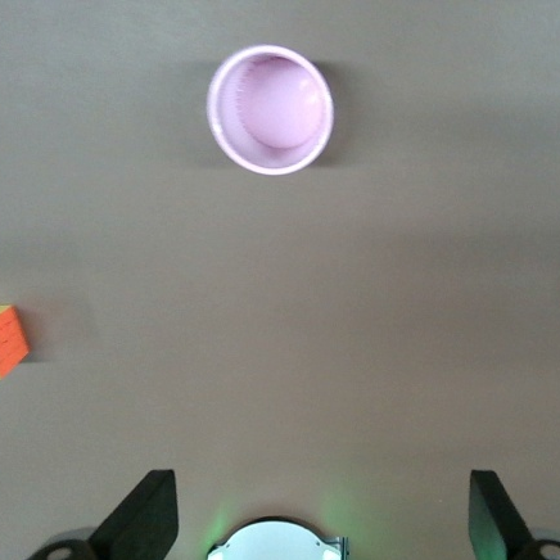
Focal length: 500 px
The fingertips would come level with the pink cup after a forward move of 29.3 cm.
Seen from the wrist camera, the pink cup sits off the gripper axis vertically, at 22.8 cm up.
The off-center distance of the pink cup from the gripper centerline is 6.5 cm to the left.
